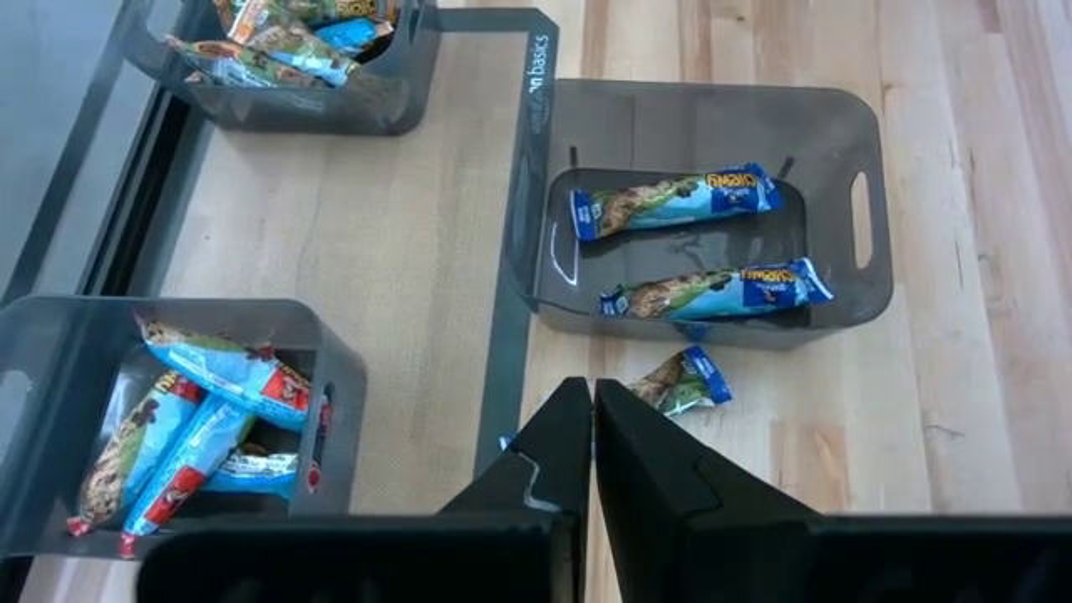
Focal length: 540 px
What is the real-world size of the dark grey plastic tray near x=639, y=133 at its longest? 0.219 meters
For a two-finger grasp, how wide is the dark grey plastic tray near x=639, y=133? 0.148 meters
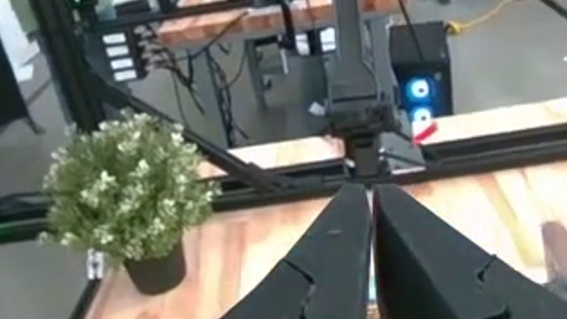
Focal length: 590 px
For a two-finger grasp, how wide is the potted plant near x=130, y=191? 0.171 meters
